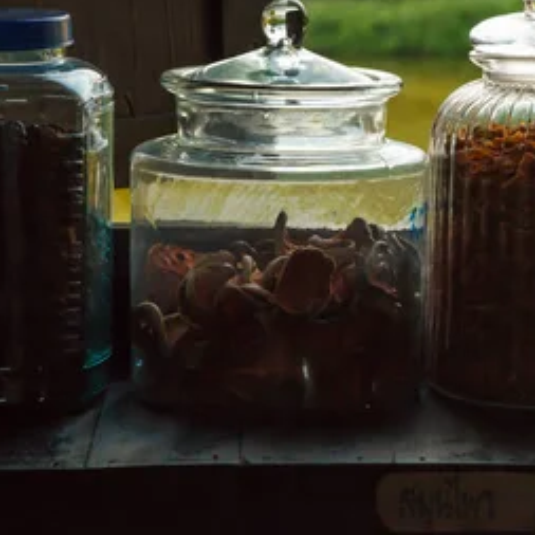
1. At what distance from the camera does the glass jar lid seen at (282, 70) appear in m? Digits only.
1.48
